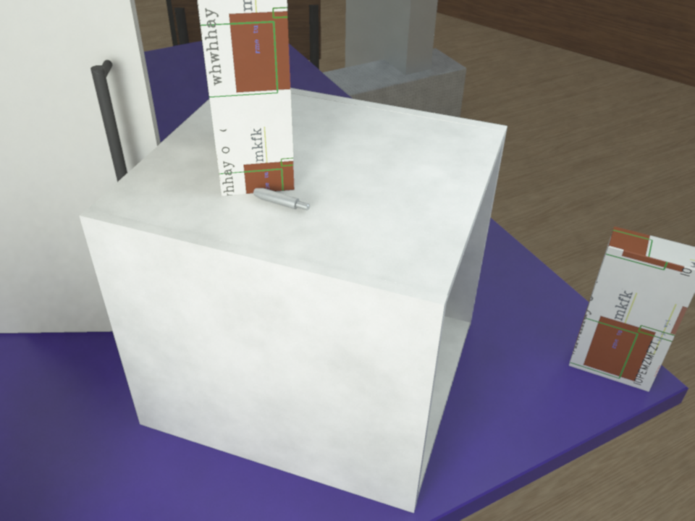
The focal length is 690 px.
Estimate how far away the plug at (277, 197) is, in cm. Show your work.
Physical size: about 4.9 cm
Endpoints: (254, 191), (309, 207)
Size in pixels = sqrt((309 - 254)^2 + (207 - 191)^2) = 57 px
Distance from the camera = focal length * physical size / size in pixels = 690 * 4.9 / 57 = 59.3 cm
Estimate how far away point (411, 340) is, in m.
0.50
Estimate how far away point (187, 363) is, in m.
0.61
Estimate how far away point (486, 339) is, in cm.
81.1
